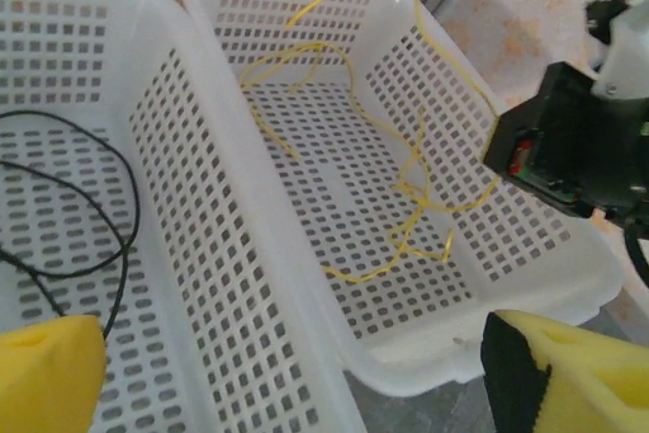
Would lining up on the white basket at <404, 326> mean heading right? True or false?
True
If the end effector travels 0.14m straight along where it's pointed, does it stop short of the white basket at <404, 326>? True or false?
True
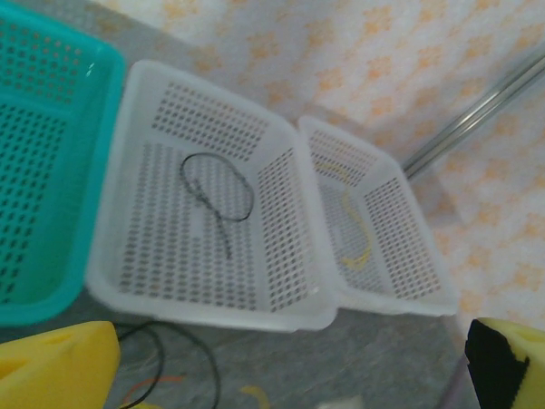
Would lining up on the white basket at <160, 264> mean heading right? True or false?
False
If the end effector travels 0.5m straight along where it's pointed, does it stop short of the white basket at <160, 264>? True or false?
False
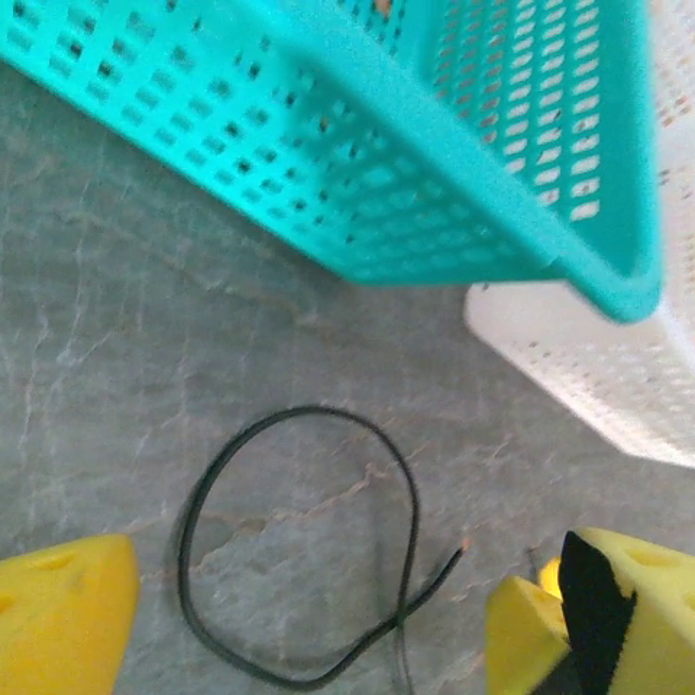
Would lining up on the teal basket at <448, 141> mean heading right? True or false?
True
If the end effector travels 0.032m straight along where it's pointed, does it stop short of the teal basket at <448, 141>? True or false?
True
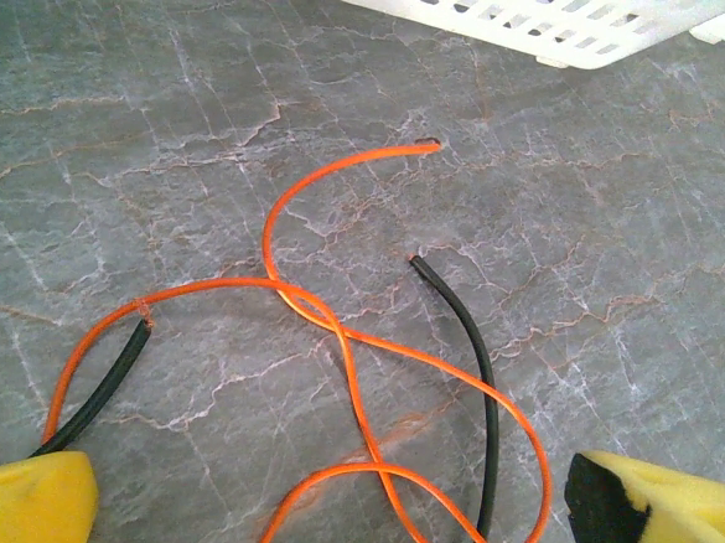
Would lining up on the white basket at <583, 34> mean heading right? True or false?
True
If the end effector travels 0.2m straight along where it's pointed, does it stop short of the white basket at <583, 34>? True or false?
False
